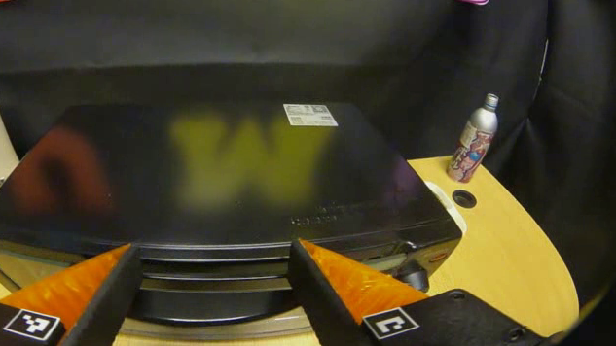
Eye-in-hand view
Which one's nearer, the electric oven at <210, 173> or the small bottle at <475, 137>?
the electric oven
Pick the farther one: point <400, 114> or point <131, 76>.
point <400, 114>
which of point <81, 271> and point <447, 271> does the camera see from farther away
point <447, 271>
